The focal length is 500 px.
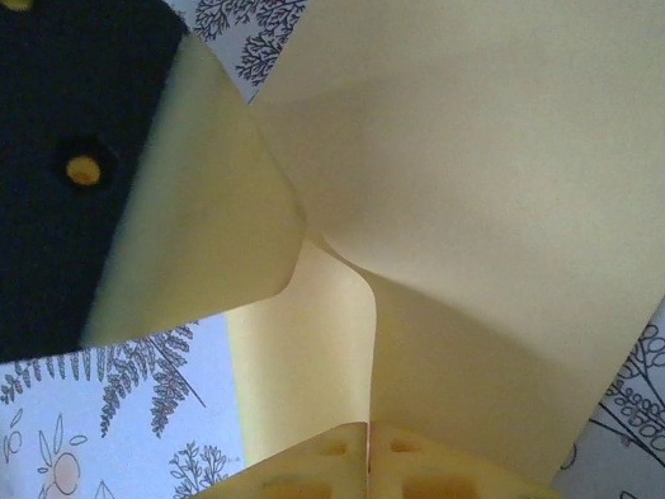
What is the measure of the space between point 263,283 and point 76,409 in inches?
3.65

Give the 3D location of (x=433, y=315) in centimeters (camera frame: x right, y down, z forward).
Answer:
(1.9, 1.3, 9.4)

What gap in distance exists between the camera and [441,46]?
4.08 inches

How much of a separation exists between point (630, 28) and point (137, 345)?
130 mm

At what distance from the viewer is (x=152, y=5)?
0.172ft

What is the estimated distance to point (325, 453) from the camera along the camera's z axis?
0.077m

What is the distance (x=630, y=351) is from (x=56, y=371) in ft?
0.474

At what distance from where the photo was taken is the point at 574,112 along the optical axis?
0.088 metres

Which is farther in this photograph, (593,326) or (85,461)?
(85,461)

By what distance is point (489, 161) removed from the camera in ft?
0.309

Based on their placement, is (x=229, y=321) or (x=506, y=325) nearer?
(x=506, y=325)

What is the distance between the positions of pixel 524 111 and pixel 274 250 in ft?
0.180

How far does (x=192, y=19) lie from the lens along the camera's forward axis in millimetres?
142

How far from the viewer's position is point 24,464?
0.143 meters

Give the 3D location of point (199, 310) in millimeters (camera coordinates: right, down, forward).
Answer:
(-16, 8, 63)

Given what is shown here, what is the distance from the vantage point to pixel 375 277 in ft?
0.334

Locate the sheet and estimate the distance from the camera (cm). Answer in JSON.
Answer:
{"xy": [498, 170], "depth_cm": 9.3}
